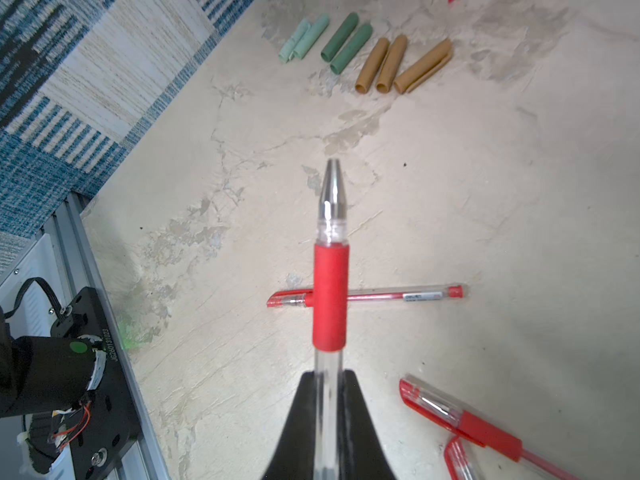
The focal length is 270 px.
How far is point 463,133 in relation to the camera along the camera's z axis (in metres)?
0.213

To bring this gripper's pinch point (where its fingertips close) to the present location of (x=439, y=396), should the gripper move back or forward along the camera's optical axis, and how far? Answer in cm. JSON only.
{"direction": "forward", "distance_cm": 7.0}

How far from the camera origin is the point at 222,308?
0.259 m

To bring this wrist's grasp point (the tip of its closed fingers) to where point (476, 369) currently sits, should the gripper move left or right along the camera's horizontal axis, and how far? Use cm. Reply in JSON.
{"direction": "right", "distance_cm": 9.4}

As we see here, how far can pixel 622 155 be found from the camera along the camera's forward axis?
0.165 metres

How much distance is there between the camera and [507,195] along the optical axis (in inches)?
7.31

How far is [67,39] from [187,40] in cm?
15.9

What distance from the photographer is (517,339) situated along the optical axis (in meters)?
0.159

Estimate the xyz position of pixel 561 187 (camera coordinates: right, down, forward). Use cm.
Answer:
(16.0, -3.3, 17.4)

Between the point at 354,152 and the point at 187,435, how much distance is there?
0.271 meters

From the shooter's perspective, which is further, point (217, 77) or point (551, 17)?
point (217, 77)

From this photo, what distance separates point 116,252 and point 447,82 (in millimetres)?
424

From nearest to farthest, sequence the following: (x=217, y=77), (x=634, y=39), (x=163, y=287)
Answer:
(x=634, y=39) < (x=163, y=287) < (x=217, y=77)

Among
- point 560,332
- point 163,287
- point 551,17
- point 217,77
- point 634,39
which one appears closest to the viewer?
point 560,332

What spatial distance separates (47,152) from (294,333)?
494 millimetres

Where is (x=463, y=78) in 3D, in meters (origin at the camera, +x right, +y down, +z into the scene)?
(0.125, -0.131, 0.229)

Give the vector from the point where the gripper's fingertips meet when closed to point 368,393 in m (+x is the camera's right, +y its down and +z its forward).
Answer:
(0.031, 0.048, 0.089)

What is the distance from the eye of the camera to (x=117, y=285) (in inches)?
13.25

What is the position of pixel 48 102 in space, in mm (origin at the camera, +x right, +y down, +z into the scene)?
(-393, -187, 400)

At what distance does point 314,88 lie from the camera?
11.99 inches

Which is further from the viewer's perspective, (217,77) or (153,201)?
(217,77)

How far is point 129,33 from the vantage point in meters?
0.413

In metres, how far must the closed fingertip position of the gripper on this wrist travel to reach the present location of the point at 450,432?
0.114

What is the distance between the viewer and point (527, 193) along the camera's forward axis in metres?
0.181

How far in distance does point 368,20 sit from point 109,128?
44.0cm

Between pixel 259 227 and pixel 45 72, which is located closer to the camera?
pixel 259 227

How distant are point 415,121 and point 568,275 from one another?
155mm
